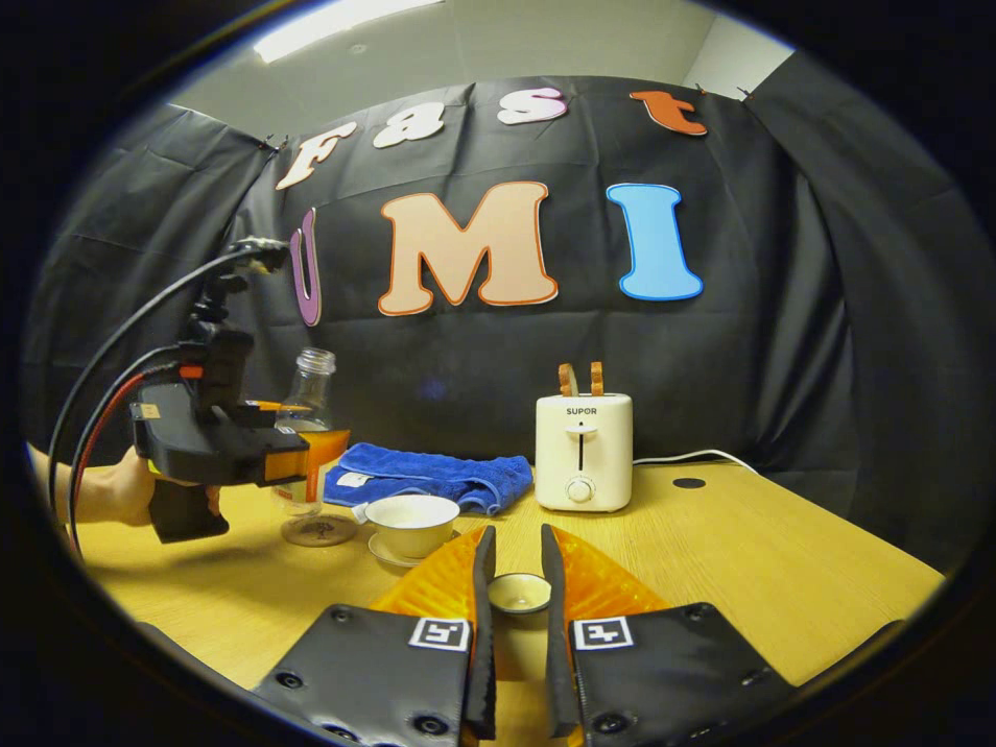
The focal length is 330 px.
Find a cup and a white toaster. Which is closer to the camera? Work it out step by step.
Cup: at (411, 517), depth: about 29.9 cm
White toaster: at (584, 424), depth: about 40.4 cm
Depths: 29.9 < 40.4
Answer: cup
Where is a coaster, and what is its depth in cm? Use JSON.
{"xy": [324, 530], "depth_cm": 31.1}
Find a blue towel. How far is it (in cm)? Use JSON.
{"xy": [481, 483], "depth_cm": 44.7}
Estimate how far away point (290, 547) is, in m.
0.262
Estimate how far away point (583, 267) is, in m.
0.612
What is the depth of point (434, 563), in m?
0.101
